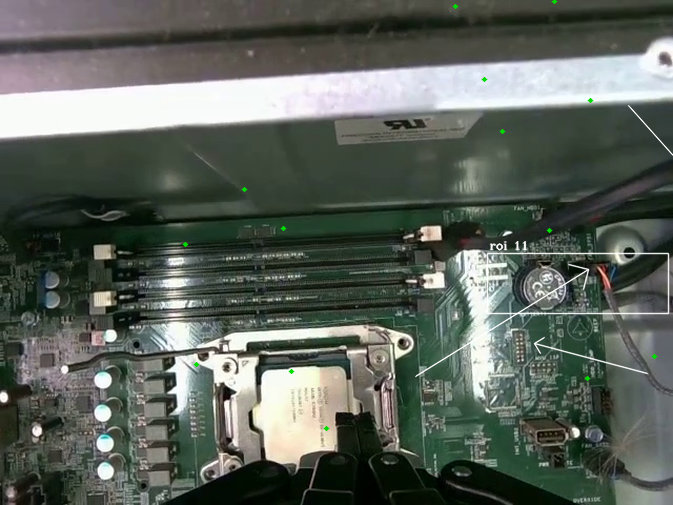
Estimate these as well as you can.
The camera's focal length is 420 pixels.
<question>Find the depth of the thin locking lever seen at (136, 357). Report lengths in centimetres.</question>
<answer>19.0</answer>
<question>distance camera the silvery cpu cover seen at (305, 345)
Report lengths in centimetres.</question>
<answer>19.3</answer>
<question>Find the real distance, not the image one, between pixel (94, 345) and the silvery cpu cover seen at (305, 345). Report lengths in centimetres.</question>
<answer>10.0</answer>
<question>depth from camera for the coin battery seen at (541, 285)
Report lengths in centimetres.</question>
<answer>19.1</answer>
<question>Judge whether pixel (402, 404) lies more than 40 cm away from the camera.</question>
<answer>no</answer>
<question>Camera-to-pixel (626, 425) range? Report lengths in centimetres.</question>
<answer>20.8</answer>
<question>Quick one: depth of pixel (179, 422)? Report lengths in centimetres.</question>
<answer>19.4</answer>
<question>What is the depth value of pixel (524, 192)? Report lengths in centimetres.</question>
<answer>17.8</answer>
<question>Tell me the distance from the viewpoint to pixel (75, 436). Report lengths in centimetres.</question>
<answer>19.4</answer>
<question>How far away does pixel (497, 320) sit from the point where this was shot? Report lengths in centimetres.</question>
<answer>19.6</answer>
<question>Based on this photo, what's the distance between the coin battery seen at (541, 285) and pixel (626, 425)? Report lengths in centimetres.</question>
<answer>9.1</answer>
